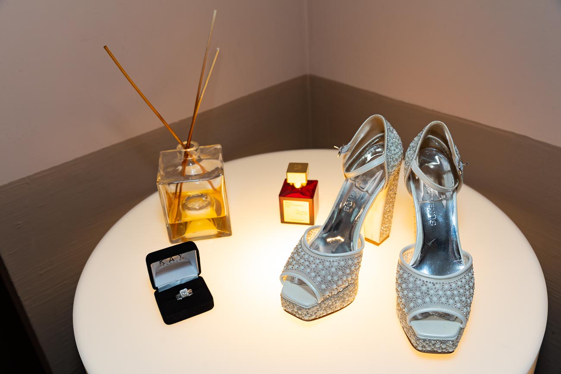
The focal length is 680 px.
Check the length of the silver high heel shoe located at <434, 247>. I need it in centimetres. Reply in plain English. In real life, the silver high heel shoe located at <434, 247> is about 26.4 cm long.
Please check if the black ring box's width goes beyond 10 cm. no
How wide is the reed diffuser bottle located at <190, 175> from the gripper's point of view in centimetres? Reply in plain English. The reed diffuser bottle located at <190, 175> is approximately 8.5 cm in width.
